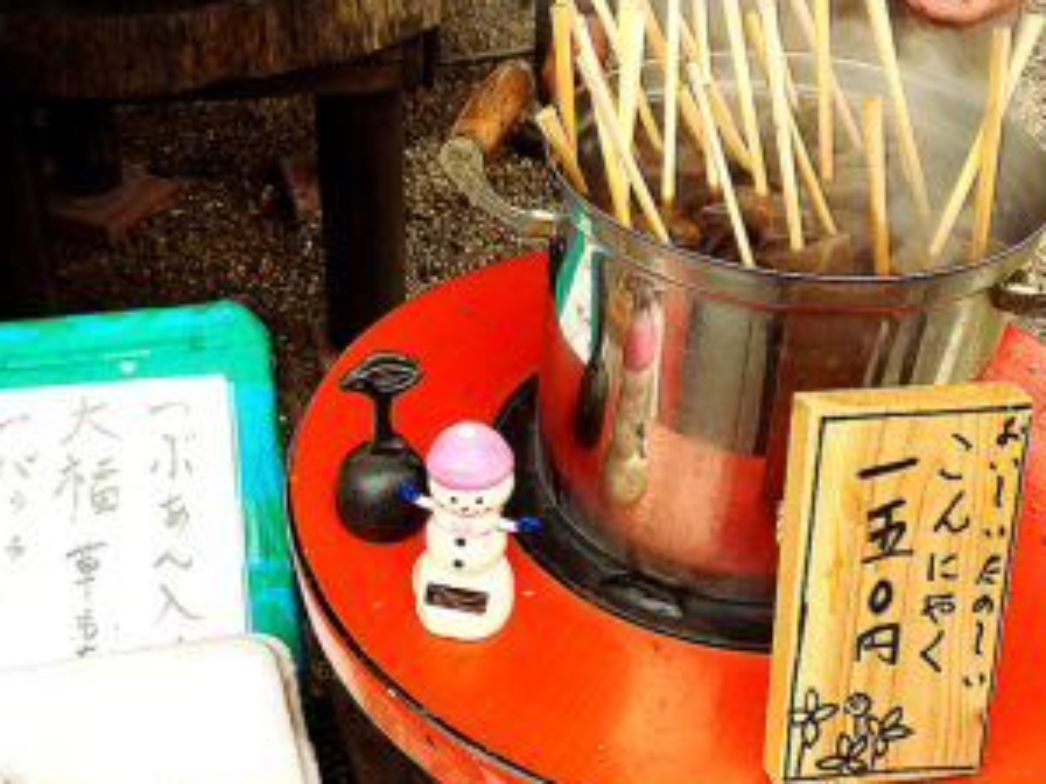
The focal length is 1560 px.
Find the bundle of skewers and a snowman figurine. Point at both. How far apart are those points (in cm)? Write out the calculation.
Bundle of skewers: pixel (753, 148), depth ≈ 82.6 cm
Snowman figurine: pixel (467, 533), depth ≈ 82.1 cm
Gap across the image ≈ 25.4 cm
Depth gap = 82.6 - 82.1 = 0.5 cm
Distance = √(gap across the image² + depth gap²) = √(25.4² + 0.5²) = 25.4 cm
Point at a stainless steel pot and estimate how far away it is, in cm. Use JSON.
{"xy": [771, 337], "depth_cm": 74.6}
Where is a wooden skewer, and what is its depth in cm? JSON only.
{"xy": [823, 36], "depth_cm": 78.3}
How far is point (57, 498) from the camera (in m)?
1.080
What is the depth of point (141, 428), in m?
1.098
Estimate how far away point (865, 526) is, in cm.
72.6
